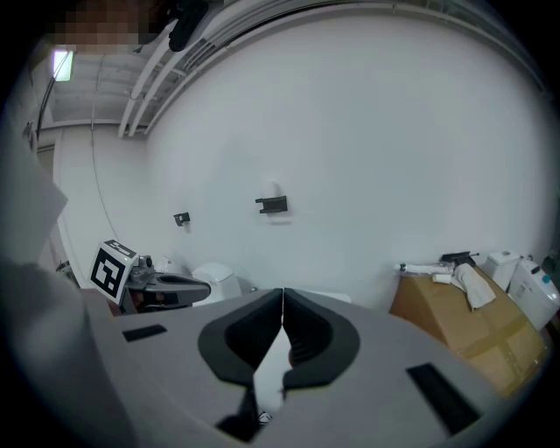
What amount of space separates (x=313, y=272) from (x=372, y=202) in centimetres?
57.5

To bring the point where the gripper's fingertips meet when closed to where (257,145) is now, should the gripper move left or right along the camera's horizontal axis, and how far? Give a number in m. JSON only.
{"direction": "left", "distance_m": 0.154}

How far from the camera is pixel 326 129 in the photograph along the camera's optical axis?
61.1cm

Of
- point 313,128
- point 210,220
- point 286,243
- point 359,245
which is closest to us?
point 313,128

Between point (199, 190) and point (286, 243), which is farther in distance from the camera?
point (199, 190)

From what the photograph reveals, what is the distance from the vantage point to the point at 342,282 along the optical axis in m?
0.798

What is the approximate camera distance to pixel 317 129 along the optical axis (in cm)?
63.0

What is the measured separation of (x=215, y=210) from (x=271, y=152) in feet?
2.242

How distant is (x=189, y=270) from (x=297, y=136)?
2.021 meters

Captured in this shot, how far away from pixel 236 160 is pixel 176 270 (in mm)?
1562

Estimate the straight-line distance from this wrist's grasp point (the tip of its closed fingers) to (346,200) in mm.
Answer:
697

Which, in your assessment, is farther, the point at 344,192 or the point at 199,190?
the point at 199,190

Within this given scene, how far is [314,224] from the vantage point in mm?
780

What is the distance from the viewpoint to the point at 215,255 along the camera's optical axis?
48.48 inches

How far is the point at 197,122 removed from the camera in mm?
931

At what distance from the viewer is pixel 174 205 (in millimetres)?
1344

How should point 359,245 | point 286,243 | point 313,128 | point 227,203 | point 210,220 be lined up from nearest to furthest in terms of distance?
point 313,128
point 359,245
point 286,243
point 227,203
point 210,220

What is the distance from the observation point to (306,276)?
88.9 centimetres

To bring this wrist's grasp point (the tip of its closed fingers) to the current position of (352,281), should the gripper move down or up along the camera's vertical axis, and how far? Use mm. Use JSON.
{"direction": "down", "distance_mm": 326}

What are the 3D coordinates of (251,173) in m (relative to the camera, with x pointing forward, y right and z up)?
(0.852, -0.209, 0.342)

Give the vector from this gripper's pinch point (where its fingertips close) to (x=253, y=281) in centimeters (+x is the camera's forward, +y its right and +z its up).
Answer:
(100.4, -25.2, -46.1)

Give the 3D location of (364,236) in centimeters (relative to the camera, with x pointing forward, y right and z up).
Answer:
(68.4, 47.2, -7.3)

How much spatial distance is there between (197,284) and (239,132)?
0.990m

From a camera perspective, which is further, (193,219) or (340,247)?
(193,219)

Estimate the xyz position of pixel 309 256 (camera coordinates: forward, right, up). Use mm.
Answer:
(845, 179, -217)

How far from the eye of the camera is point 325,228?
0.762 m

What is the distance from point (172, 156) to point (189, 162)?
1.370 ft
